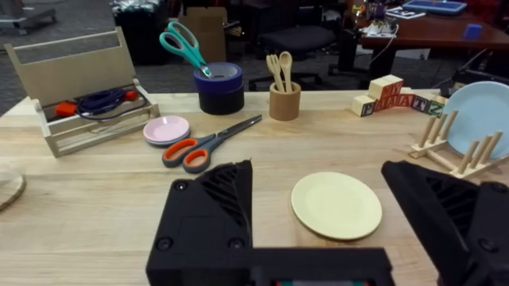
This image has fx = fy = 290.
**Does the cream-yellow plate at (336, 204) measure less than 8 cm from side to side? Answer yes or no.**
no

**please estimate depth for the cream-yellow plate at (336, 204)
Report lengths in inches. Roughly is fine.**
15 in

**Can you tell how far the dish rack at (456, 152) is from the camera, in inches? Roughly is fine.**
19 in

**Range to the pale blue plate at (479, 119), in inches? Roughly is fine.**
17 in

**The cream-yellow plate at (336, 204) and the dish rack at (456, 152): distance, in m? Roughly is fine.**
0.25 m

